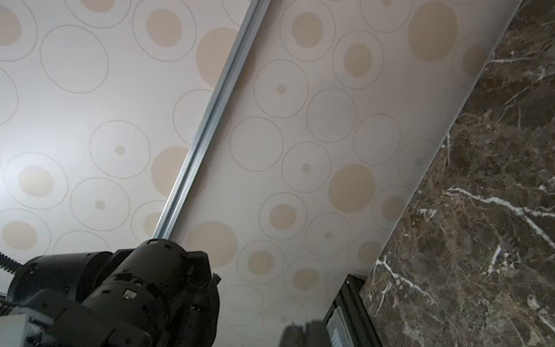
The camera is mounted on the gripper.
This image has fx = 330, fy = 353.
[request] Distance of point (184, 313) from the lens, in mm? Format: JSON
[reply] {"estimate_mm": 289}
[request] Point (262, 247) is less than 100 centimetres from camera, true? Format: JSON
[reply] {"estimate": true}
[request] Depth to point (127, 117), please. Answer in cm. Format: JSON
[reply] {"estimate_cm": 62.4}
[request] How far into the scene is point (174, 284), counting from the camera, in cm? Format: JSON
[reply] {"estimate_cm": 26.6}
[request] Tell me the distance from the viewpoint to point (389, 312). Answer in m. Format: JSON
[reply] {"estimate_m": 0.600}
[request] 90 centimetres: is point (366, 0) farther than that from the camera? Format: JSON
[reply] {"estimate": false}
